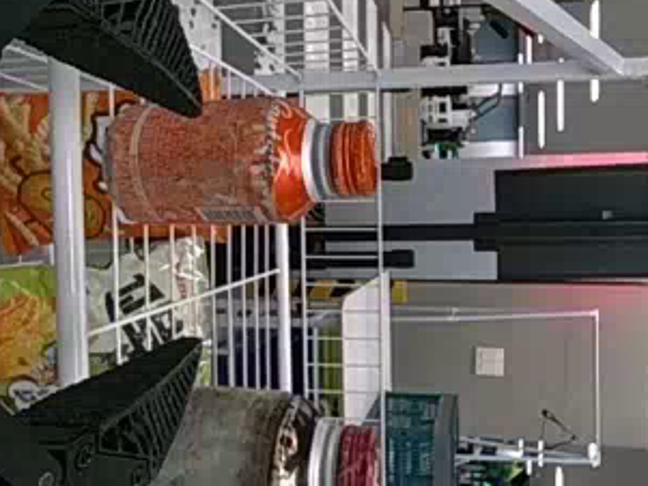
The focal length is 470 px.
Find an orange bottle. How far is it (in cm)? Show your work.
Pixel: (242, 166)
Edges: (106, 160), (375, 160)
Apparent size = 375 - 106 = 269 px
True size: about 13.1 cm
Distance = focal length * true size / apparent size = 470 * 13.1 / 269 = 22.9 cm
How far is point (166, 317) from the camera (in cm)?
44.5
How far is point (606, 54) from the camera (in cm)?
36.6
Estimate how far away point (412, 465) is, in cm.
122.3
